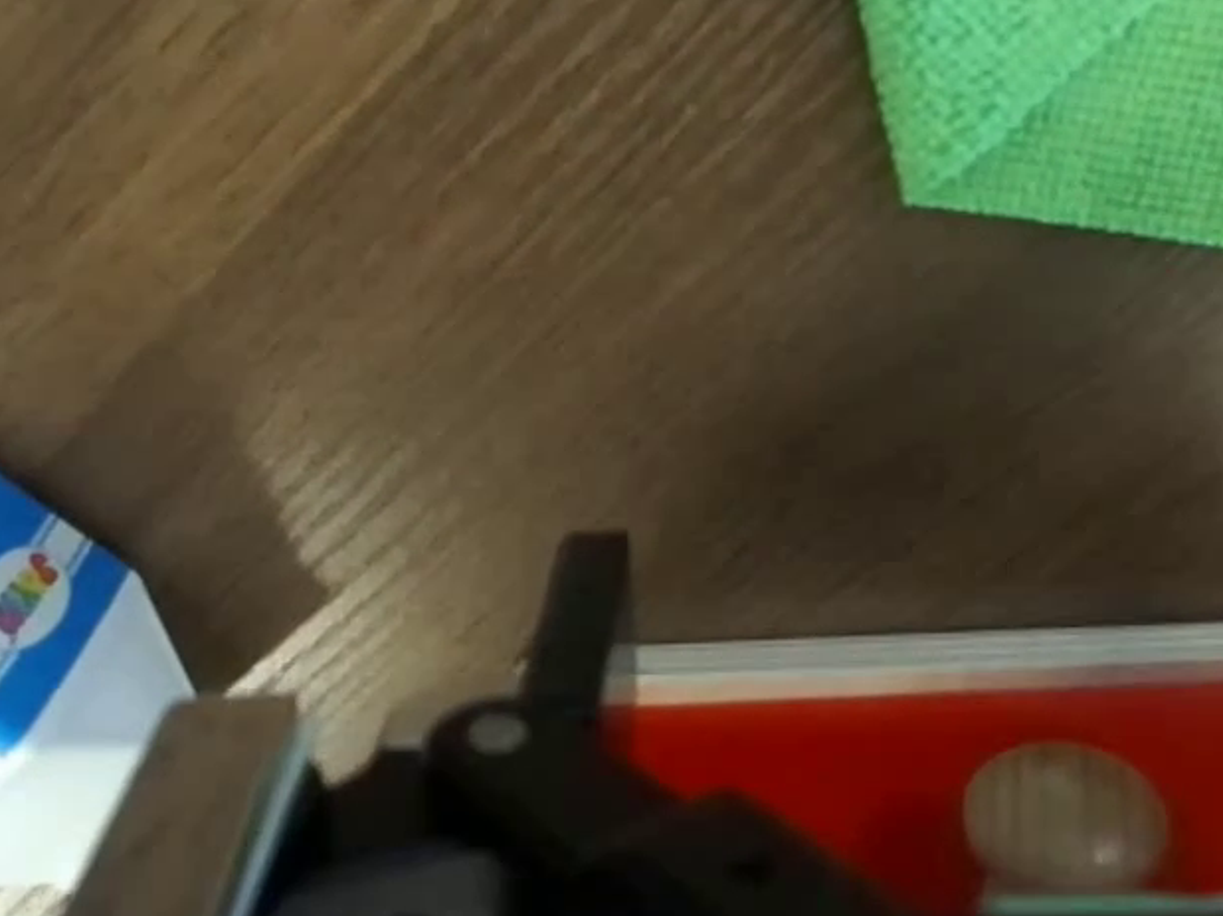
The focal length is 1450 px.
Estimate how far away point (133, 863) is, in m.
0.10
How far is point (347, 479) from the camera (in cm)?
21.6
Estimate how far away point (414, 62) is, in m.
0.19
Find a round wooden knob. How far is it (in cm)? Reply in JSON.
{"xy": [1063, 812], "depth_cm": 17.7}
